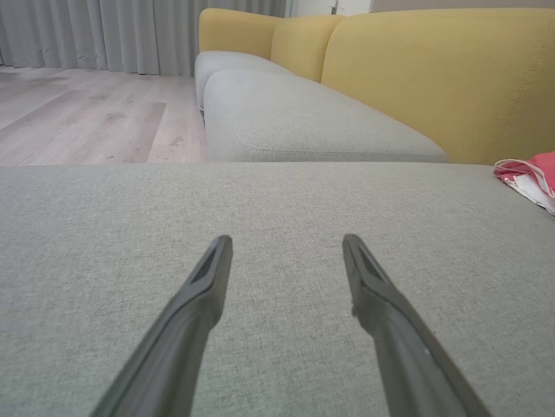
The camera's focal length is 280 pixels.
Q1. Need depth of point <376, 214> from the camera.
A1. 27.8 centimeters

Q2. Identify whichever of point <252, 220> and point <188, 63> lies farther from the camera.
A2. Point <188, 63>

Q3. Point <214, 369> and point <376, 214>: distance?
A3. 20.5 centimeters

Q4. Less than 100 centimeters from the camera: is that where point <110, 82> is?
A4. Nope

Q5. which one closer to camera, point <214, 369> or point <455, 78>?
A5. Point <214, 369>

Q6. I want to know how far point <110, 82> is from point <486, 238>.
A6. 301.3 centimeters

